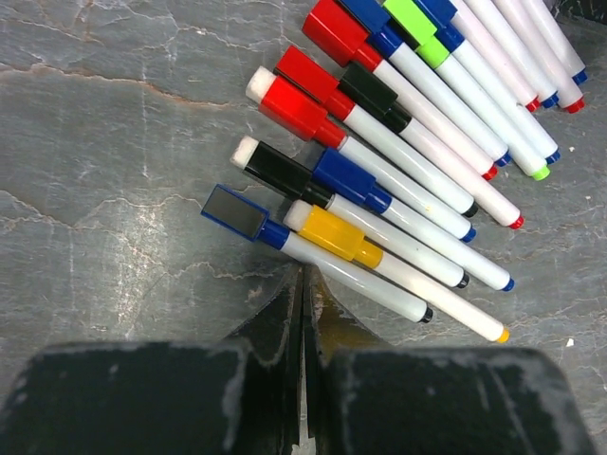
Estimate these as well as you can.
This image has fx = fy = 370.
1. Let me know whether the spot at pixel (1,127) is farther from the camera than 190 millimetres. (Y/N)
N.
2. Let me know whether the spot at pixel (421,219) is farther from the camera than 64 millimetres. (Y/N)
Y.
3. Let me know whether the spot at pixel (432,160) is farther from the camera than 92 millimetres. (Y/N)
Y.
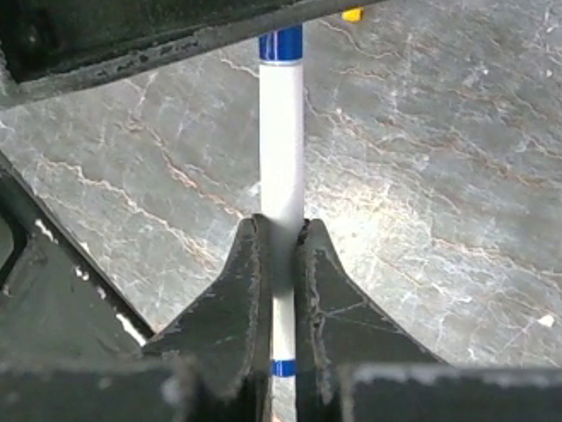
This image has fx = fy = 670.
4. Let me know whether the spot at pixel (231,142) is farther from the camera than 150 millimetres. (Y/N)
Y.
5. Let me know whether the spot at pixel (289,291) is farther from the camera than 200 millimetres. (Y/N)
N.
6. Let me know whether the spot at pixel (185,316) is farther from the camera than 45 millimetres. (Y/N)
Y.
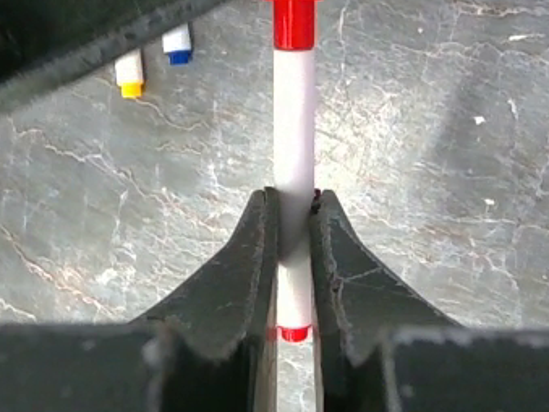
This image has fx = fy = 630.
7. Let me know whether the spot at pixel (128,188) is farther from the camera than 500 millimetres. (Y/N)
N.
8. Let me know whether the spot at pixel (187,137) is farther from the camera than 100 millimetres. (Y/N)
Y.
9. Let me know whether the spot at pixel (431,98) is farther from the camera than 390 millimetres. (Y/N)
N.
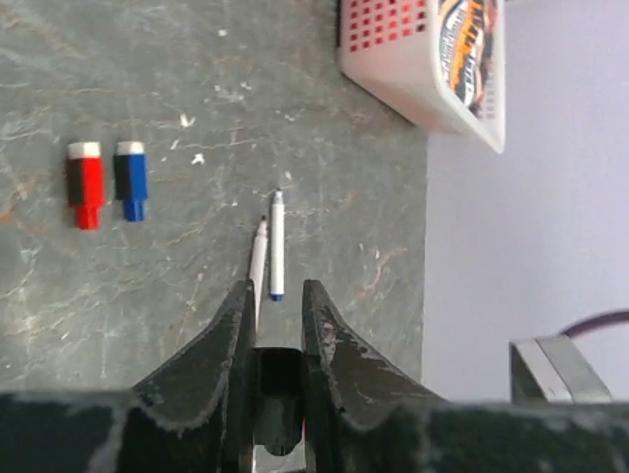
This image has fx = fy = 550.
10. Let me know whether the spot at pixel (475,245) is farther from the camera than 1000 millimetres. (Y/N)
N.
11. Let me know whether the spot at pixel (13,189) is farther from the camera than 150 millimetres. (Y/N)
Y.
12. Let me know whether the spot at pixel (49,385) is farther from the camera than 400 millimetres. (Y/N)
N.
